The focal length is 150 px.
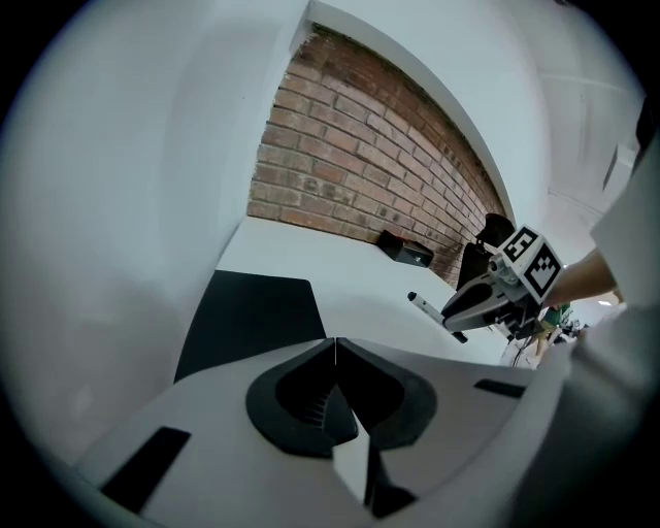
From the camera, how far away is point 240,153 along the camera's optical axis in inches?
11.17

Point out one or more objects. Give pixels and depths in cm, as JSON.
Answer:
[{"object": "notebook", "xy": [253, 315], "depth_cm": 16.4}]

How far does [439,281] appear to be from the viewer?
588 mm

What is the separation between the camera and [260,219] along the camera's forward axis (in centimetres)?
47.6

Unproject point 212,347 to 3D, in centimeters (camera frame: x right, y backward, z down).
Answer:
(-11.1, -11.4, 8.0)

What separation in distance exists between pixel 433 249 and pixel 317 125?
891mm

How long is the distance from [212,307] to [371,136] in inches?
25.27

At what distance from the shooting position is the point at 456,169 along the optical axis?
2.049 feet

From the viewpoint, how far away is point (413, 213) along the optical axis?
0.681 meters

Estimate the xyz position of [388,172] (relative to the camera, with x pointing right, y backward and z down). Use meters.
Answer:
(0.220, -0.542, -0.348)

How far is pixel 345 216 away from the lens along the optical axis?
0.583 m

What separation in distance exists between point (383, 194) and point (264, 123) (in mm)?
484

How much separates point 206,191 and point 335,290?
0.972 feet

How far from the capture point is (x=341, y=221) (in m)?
0.589

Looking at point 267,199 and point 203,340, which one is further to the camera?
point 267,199

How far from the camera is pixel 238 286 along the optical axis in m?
0.191

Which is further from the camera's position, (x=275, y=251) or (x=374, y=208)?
(x=374, y=208)
